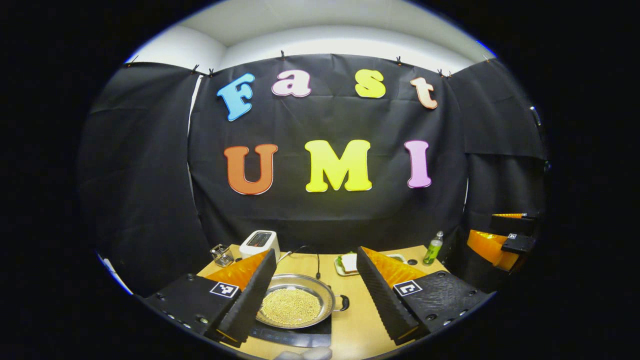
Query: Report the depth value at pixel <210, 240>.
Result: 32.0 inches.
Query: Report the depth value at pixel <186, 199>.
Result: 26.5 inches.
Query: Report the depth value at pixel <194, 195>.
Result: 29.2 inches.
Query: Report the depth value at pixel <363, 73>.
Result: 27.0 inches.
Query: Report the depth value at pixel <293, 214>.
Result: 31.7 inches.
Query: Report the depth value at pixel <192, 157>.
Result: 28.3 inches.
Query: How far from the camera would you say pixel <310, 269> is?
Result: 24.0 inches.
Query: Distance between pixel <194, 195> and pixel <310, 269> please
Result: 31.5 inches.
